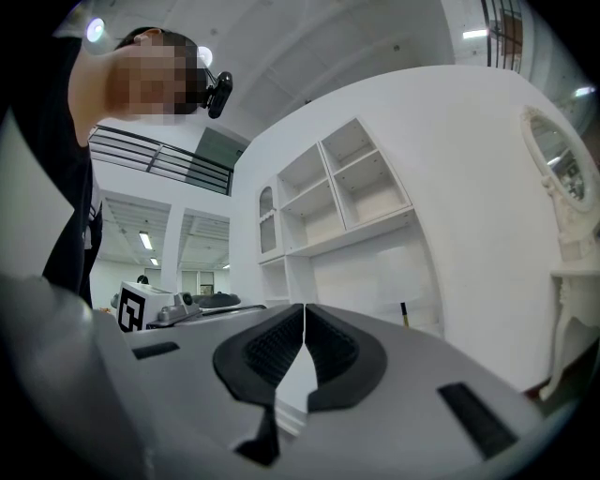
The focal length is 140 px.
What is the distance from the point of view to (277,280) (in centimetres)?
100.1

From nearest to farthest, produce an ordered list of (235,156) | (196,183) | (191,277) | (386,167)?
(386,167), (196,183), (235,156), (191,277)

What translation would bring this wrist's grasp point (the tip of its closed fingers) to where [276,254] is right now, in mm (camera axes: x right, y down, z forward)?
(-161, 59, 758)

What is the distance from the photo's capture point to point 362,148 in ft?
2.759

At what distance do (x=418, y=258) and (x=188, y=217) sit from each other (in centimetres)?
304.6

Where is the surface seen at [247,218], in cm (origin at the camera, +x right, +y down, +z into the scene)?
(-74.3, -23.3, 179.1)

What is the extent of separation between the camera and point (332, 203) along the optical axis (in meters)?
0.940

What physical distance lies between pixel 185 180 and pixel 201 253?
9.001 feet

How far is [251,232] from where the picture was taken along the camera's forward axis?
164.8 centimetres

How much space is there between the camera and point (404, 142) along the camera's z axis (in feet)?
2.195

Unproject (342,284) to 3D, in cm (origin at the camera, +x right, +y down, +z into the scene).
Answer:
(23.9, 29.2, 81.9)

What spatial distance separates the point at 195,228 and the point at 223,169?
1.385 metres

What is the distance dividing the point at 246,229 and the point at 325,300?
1.352 m

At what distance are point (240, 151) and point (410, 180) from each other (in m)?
5.173

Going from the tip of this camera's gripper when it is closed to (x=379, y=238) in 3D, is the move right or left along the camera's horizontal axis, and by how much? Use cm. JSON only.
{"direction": "right", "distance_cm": 42.6}

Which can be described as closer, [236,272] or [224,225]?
[236,272]

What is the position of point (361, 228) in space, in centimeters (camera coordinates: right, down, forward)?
(24.0, -3.4, 56.0)

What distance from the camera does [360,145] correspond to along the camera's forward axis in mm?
826

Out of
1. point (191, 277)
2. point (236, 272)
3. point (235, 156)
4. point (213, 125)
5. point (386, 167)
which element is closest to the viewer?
point (386, 167)

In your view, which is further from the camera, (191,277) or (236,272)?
(191,277)

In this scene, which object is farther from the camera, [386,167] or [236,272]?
[236,272]

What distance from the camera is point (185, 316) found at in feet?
0.481

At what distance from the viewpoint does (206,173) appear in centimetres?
238.4

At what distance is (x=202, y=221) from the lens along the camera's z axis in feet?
7.714

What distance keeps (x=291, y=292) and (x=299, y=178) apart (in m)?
0.840

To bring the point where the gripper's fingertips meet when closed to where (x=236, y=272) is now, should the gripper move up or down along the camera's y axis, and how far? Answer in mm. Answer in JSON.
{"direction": "down", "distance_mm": 428}

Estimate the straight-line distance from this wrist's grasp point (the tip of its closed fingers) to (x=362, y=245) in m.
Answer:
0.761
